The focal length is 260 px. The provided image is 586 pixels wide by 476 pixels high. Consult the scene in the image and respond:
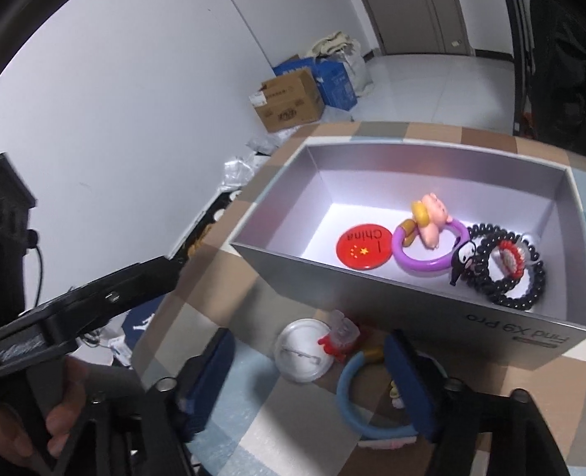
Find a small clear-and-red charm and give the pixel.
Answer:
(341,335)

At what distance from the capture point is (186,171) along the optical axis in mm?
953

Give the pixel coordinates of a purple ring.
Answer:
(428, 246)

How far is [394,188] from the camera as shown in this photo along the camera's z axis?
0.172 metres

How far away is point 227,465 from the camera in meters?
0.113

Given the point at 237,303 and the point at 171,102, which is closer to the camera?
the point at 237,303

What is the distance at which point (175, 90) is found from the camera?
81.0cm

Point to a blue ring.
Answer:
(362, 408)

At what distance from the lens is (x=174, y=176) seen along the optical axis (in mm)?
917

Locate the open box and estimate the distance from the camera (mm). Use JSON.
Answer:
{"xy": [428, 303], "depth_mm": 84}

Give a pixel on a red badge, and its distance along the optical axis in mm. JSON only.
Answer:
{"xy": [362, 246], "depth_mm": 172}

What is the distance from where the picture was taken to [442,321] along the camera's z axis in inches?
3.54

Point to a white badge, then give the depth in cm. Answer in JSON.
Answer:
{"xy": [301, 356], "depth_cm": 14.4}

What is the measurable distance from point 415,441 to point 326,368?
0.224 ft

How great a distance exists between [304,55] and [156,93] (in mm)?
942

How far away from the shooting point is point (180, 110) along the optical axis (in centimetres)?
85.8

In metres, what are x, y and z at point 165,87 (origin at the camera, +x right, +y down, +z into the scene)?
(-0.499, -0.595, 0.775)

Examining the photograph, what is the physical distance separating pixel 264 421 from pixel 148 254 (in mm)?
941

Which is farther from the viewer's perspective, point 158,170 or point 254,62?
point 254,62

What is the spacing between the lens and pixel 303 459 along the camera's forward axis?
103 millimetres

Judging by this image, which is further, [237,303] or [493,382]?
[237,303]

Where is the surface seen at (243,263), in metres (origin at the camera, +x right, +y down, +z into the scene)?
(-0.044, 0.022, 0.223)

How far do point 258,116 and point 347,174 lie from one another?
1127 millimetres
